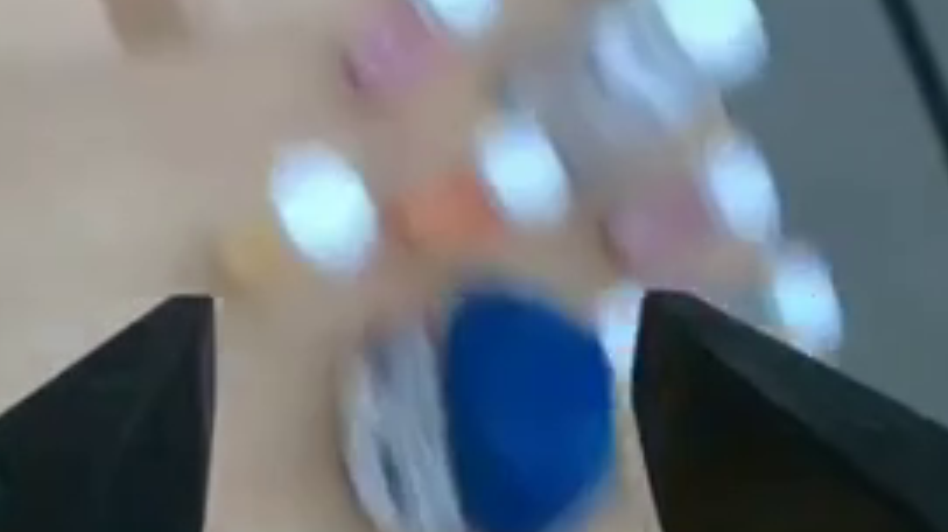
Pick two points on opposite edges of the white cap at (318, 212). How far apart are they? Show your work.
True size ≈ 2.5 cm
Opposite edges: (284, 230), (365, 189)
Apparent size = √((365 - 284)² + (230 - 189)²) = 91 px
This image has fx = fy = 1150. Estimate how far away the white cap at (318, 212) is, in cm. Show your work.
Depth = focal length · true size / apparent size = 1150 · 2.5 / 91 = 31.6 cm
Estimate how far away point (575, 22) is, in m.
0.392
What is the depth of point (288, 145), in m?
0.370
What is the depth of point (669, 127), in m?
0.364
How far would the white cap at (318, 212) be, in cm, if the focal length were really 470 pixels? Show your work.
Depth = focal length · true size / apparent size = 470 · 2.5 / 91 = 12.9 cm
